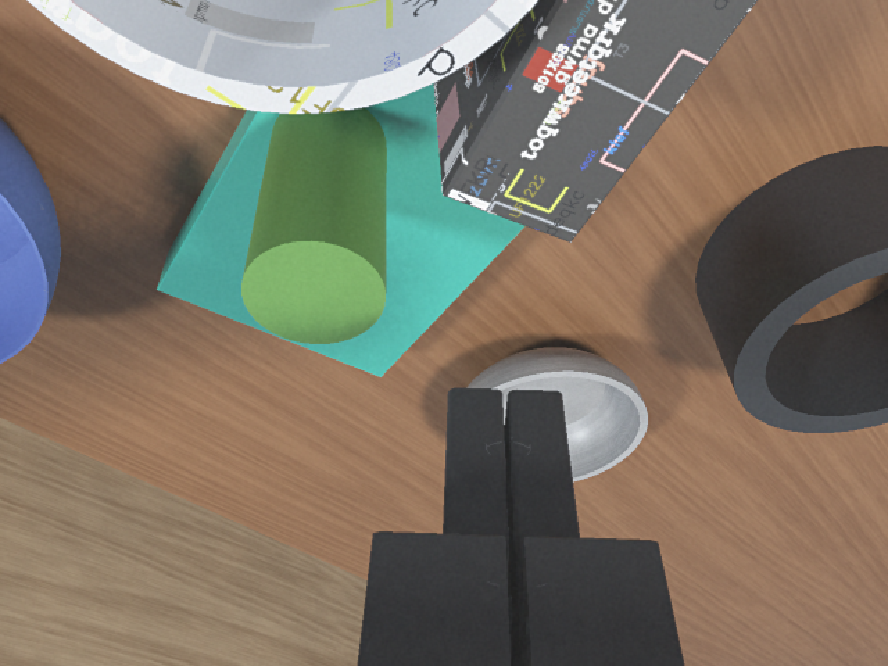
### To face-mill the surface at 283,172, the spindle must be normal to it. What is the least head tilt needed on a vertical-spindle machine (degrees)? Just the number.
90

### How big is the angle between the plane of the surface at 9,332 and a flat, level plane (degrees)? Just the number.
83

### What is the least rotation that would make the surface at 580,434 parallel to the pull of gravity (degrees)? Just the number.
40

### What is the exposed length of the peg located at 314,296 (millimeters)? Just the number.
62

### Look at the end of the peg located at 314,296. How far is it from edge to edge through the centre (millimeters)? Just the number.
33

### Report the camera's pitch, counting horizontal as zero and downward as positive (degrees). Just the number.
43

